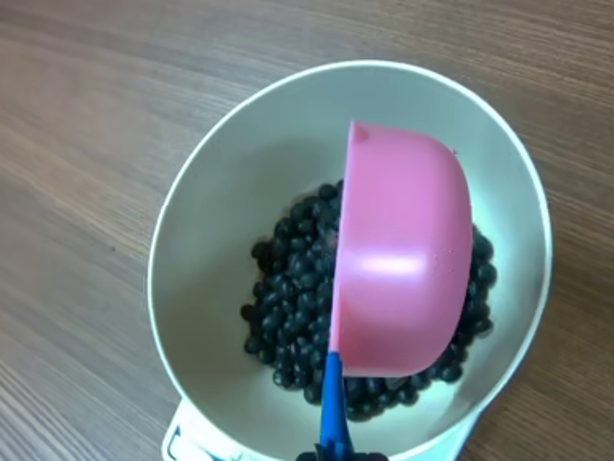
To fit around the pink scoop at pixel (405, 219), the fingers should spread 3.4 cm.
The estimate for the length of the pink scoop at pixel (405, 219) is 6.4 cm.
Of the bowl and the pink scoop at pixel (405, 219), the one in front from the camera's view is the pink scoop.
